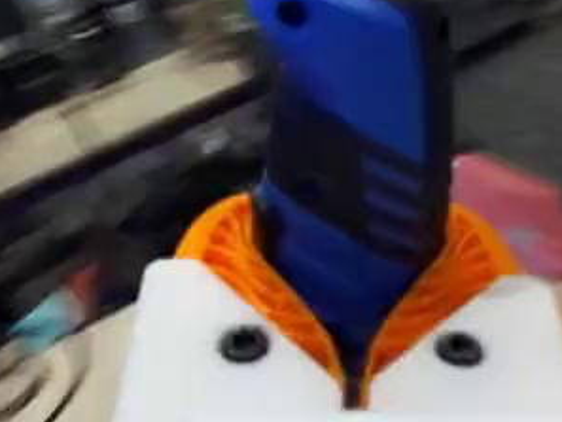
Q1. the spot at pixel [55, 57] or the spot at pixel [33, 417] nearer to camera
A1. the spot at pixel [33, 417]

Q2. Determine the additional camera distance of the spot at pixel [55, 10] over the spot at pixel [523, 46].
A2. 0.62 m

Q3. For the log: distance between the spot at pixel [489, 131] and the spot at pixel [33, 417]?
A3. 2.52 m

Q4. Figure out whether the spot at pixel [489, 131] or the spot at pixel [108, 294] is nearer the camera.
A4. the spot at pixel [108, 294]

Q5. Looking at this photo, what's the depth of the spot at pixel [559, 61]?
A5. 3.38 m

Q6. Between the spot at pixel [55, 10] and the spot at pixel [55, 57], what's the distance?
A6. 0.59 m

